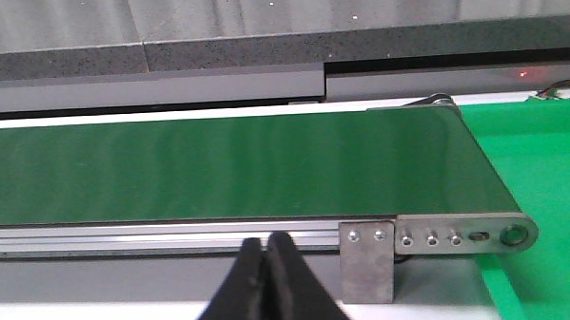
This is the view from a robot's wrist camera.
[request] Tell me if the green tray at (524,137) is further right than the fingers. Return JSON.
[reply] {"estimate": true}
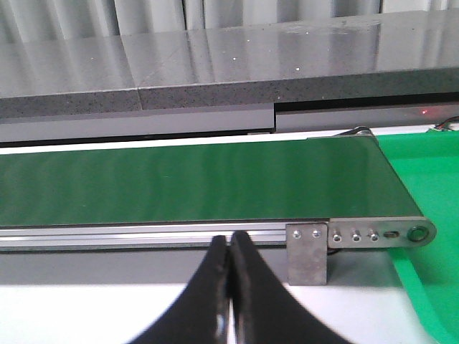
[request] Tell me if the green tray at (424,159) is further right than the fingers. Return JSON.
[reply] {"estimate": true}
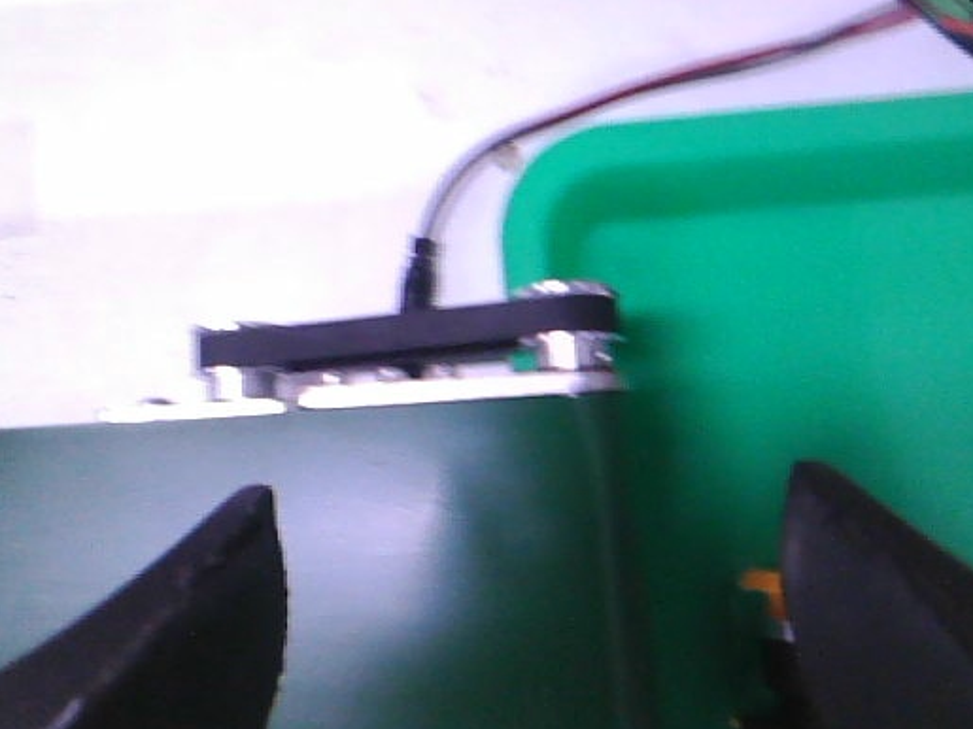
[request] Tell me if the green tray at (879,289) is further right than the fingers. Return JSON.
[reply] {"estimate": true}
